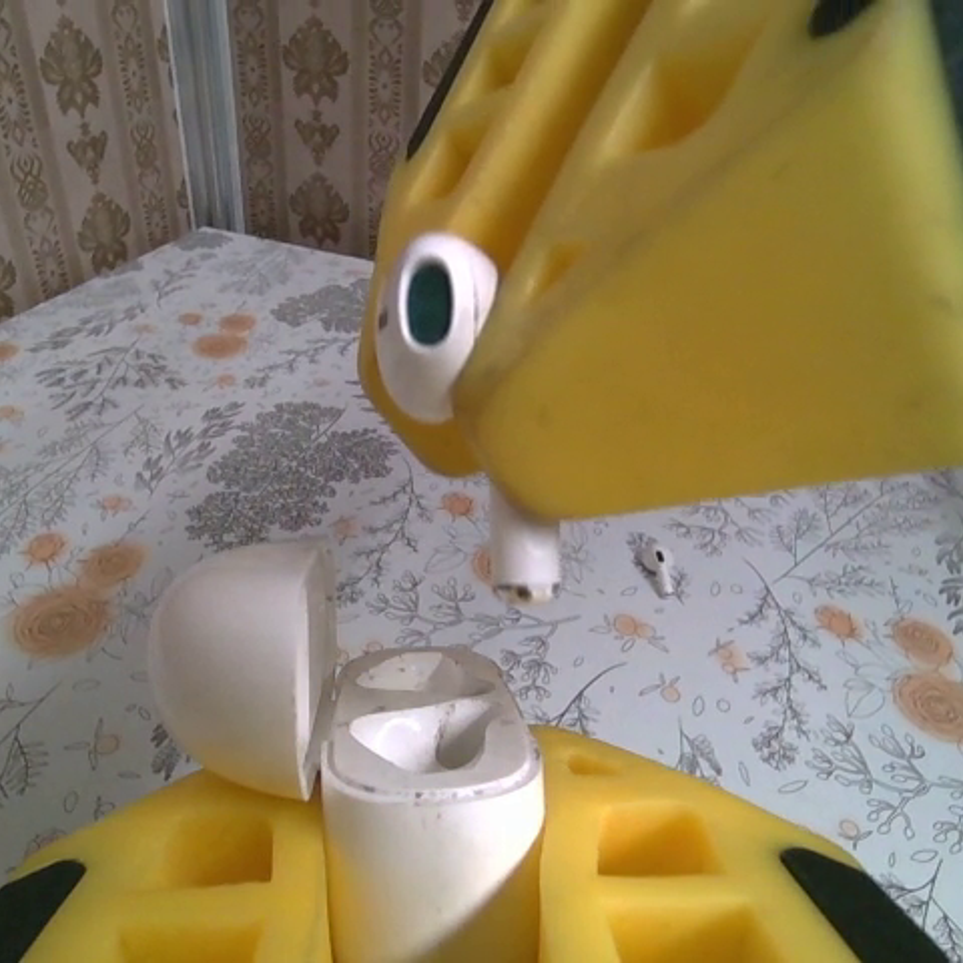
(1) From the camera's view, compared with the lid, is the earbud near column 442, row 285 right or left?
A: right
B: left
Solution: A
(2) Going by the picture alone, is the earbud up or down from the lid? Pick one.
A: up
B: down
Solution: A
